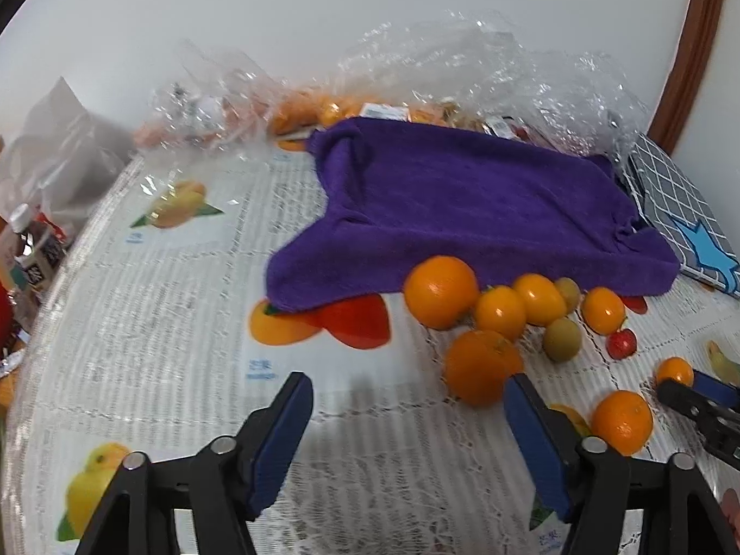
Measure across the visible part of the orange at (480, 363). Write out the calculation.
True span: about 3.9 cm
Edges: (455, 396), (503, 336)
Span in pixels = sqrt((503 - 455)^2 + (396 - 336)^2) = 77 px
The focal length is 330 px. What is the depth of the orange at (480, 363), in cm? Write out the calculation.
Depth = focal length * true span / span in pixels = 330 * 3.9 / 77 = 16.7 cm
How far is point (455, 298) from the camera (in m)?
0.181
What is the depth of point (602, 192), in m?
0.366
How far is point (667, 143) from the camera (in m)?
0.549
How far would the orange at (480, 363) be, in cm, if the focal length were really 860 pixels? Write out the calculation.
Depth = focal length * true span / span in pixels = 860 * 3.9 / 77 = 43.6 cm
